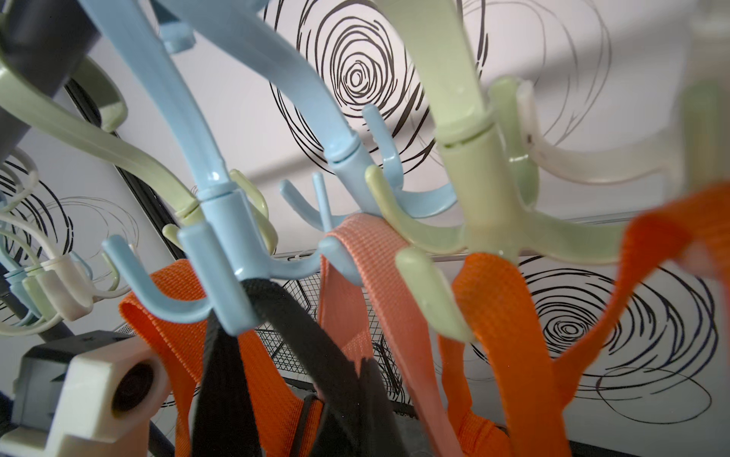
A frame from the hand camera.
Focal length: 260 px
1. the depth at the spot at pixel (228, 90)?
453 mm
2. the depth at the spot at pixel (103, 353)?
111 mm
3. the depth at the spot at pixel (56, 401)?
106 mm
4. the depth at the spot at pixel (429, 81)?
60 mm
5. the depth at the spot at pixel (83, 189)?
604 mm
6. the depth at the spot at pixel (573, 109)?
283 mm
